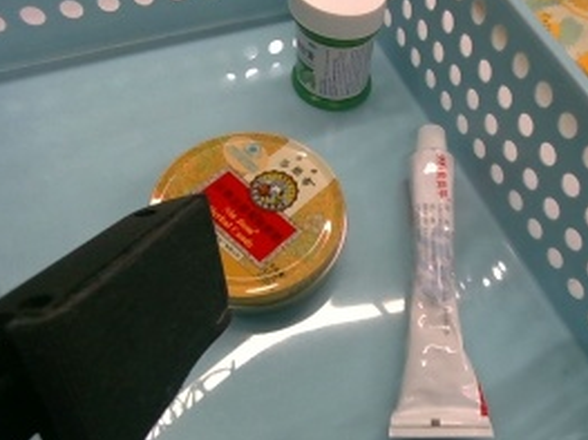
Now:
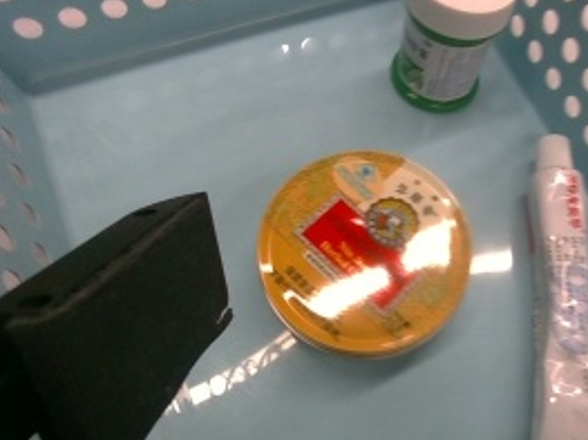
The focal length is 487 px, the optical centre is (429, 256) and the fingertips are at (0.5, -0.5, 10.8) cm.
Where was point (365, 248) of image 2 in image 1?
[247, 211]
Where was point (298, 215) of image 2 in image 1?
[188, 184]
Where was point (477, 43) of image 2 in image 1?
[355, 44]
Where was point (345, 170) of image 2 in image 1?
[234, 148]
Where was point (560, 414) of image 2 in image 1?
[422, 352]
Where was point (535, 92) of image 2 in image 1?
[419, 92]
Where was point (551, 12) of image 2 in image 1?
[421, 21]
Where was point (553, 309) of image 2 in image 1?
[419, 264]
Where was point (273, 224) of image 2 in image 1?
[165, 191]
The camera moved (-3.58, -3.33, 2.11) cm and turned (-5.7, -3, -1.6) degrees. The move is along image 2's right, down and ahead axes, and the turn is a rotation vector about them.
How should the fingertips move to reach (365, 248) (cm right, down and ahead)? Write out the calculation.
Match in image 1: (247, 211)
Lens distortion: small
Without the rotation = (247, 211) rotated by (5.7, 3, 1.6) degrees = (275, 158)
Shift in x = 275 - 365 = -90 px
Pixels from centre = 275 - 429 = -154 px
Depth = (focal length × move right - pixels from centre × move ahead) / shift = (487 × (-3.58) - (-154) × 2.11) / (-90) = (-1743.46 - (-324.94)) / (-90) = -1418.52 / (-90) = 15.8 cm
Right of the camera = (x - centre x) × depth / focal length = (365 - 429) × 15.8 / 487 = -2.1 cm
Down from the camera = (y - centre y) × depth / focal length = (248 - 256) × 15.8 / 487 = -0.3 cm
From the fingertips = (right, down, depth) - fingertips = (-2.1, -0.3, 15.8) - (0.5, -0.5, 10.8) = (-2.6, 0.2, 5.0) cm
Between the fingers? no
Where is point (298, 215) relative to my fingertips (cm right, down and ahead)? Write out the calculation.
Match in image 1: (188, 184)
Lens distortion: small
Without the rotation = (188, 184) rotated by (5.7, 3, 1.6) degrees = (217, 130)
Shift in y = 130 - 215 = -85 px
Pixels from centre = 130 - 256 = -126 px
Depth = (focal length × move down - pixels from centre × move ahead) / shift = (487 × (-3.33) - (-126) × 2.11) / (-85) = (-1621.71 - (-265.86)) / (-85) = -1355.85 / (-85) = 16.0 cm
Right of the camera = (x - centre x) × depth / focal length = (298 - 429) × 16.0 / 487 = -4.3 cm
Down from the camera = (y - centre y) × depth / focal length = (215 - 256) × 16.0 / 487 = -1.3 cm
From the fingertips = (right, down, depth) - fingertips = (-4.3, -1.3, 16.0) - (0.5, -0.5, 10.8) = (-4.8, -0.8, 5.2) cm
Between the fingers? no
